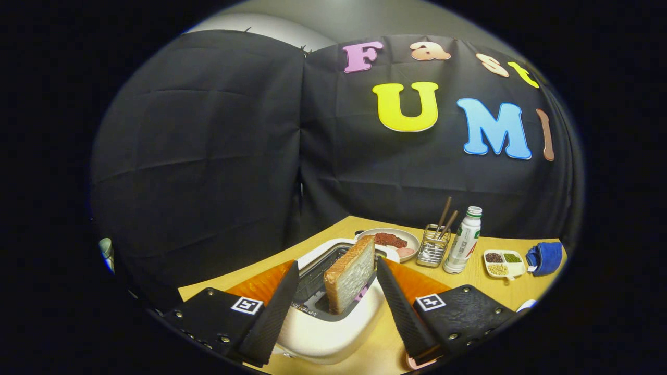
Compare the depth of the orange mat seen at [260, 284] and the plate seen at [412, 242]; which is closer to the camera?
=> Should be the orange mat.
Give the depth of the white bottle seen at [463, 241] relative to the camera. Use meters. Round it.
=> 0.29m.
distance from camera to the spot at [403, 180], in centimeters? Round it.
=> Approximately 69cm.
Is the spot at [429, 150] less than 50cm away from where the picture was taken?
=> No
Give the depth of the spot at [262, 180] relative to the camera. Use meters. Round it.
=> The camera is 0.79m from the spot at [262, 180].
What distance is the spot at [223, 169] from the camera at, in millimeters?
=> Looks like 608mm.
